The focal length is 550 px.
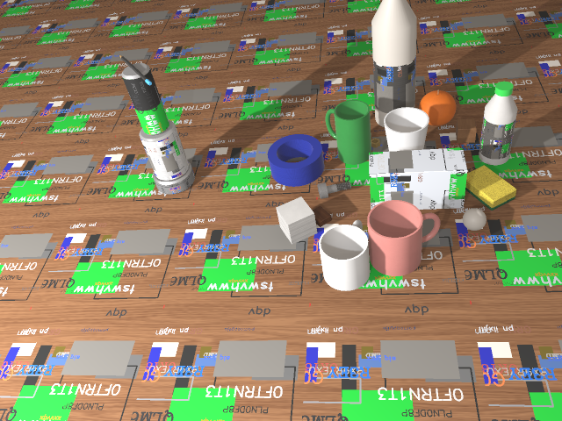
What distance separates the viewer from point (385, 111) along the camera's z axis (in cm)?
120.1

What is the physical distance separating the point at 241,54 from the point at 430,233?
2.850 ft

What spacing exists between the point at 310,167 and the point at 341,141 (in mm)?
87

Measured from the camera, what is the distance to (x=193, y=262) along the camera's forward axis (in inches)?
40.47

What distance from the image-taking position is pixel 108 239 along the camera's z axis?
1.108 metres

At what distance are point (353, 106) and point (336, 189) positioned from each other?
18.4 centimetres

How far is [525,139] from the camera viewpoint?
3.720 ft

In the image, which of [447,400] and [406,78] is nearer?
[447,400]

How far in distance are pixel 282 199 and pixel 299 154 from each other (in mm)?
135

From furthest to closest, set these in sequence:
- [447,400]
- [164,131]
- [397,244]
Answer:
1. [164,131]
2. [397,244]
3. [447,400]

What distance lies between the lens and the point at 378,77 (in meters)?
1.156

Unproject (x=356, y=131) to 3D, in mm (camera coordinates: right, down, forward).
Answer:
(149, -158, 1096)

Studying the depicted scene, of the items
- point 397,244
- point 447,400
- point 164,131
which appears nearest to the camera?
point 447,400

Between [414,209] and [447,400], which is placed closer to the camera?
[447,400]

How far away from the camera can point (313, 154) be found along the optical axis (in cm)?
112.4

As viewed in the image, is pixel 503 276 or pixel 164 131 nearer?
pixel 503 276

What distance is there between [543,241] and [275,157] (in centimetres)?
52.5

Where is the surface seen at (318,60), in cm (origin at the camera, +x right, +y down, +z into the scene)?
(10.0, -40.2, 148.1)

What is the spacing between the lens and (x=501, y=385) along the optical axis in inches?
30.48

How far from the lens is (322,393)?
0.806 m

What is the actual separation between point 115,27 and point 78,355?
126.6 centimetres

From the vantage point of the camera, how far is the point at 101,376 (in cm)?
88.2

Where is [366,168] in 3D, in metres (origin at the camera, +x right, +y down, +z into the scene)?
(0.177, -0.086, 1.142)
